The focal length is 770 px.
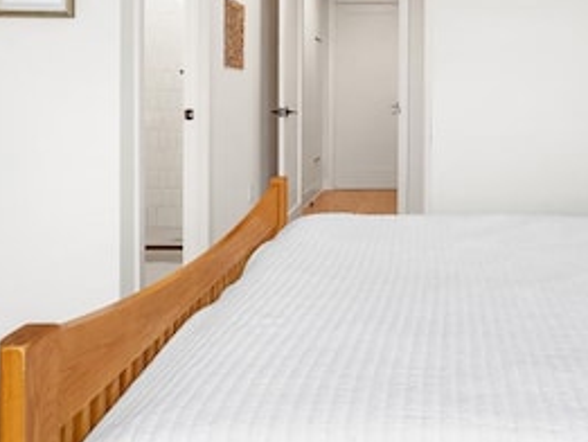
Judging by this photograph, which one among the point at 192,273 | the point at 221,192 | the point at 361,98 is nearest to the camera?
the point at 192,273

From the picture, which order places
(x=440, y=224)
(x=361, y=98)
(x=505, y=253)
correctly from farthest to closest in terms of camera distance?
1. (x=361, y=98)
2. (x=440, y=224)
3. (x=505, y=253)

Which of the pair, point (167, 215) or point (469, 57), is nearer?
point (469, 57)

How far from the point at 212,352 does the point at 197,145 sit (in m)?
2.95

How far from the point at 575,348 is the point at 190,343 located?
58cm

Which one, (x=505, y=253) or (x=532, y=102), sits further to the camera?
(x=532, y=102)

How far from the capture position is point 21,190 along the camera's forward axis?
10.2ft

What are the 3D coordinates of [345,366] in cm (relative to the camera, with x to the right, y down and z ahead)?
(7, 20, 109)

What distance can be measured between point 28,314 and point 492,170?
192 centimetres

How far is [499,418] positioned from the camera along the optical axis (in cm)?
91

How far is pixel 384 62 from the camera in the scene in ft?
26.3

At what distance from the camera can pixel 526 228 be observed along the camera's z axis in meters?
2.14

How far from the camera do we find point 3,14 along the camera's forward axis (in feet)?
9.88

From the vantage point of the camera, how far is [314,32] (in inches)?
265

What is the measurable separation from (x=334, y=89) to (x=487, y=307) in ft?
22.8

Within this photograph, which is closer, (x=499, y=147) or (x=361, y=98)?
(x=499, y=147)

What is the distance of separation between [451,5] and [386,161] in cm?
503

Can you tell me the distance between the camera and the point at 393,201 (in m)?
7.49

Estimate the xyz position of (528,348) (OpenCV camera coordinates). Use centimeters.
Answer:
(35, 19, 116)

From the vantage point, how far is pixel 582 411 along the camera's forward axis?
0.92 m

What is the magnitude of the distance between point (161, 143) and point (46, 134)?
2.66m

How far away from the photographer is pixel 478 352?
1.14 metres

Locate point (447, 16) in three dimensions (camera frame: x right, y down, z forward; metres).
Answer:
(0.66, -0.88, 3.22)
